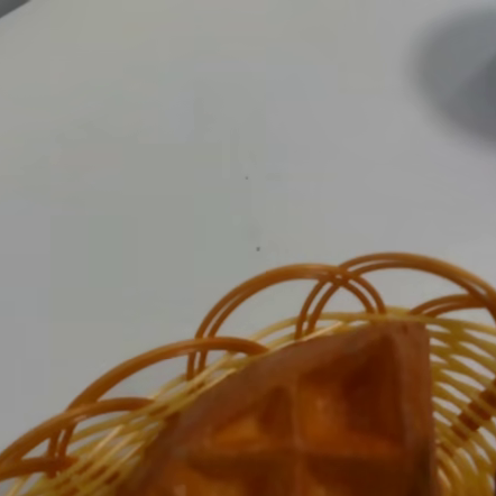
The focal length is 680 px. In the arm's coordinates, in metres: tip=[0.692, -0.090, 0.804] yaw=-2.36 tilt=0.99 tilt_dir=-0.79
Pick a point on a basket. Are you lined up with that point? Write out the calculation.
Basket: pixel (284, 278)
Where the gripper would land, going straight down: below the image
Error right in the image ≈ 0.025 m
Error up in the image ≈ 0.084 m
Image right, in the arm's axes = (cos(yaw), sin(yaw)) = (cos(-2.36), sin(-2.36)) = (-0.710, -0.704)
Image up, in the arm's axes = (-sin(yaw), cos(yaw)) = (0.704, -0.710)
Move = error right · image right + error up · image up = 0.025 · (-0.710, -0.704) + 0.084 · (0.704, -0.710) = (0.041, -0.077) m
Goal = tip + move = (0.692, -0.090) + (0.041, -0.077) = (0.733, -0.167) m
Length of the move = √(0.041² + (-0.077)²) = 0.087 m
Lined up (within 0.02 m)? 0.087 ≥ 0.02, so no
